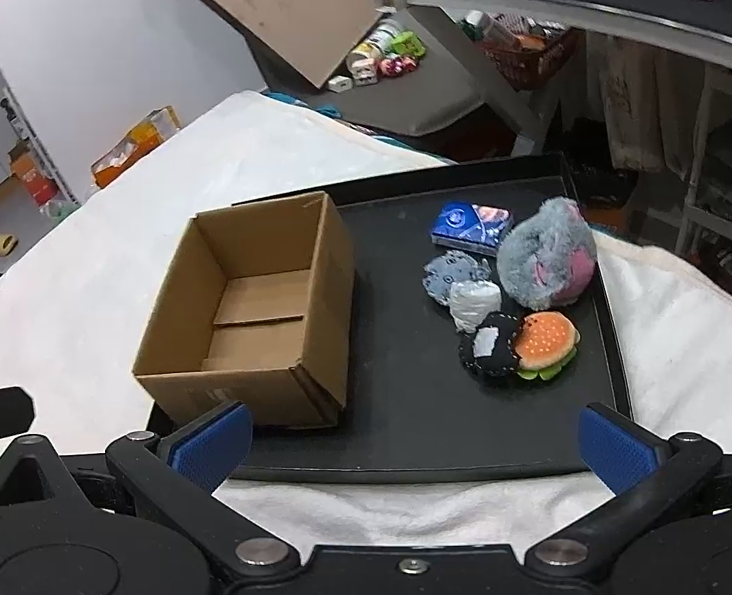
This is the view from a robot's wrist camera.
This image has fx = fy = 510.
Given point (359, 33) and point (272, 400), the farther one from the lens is point (359, 33).
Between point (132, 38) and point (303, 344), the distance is 167 cm.
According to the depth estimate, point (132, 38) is 149 cm from the camera.
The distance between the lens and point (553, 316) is 40 cm.
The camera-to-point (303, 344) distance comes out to 36 cm.
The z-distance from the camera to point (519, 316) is 40 cm.
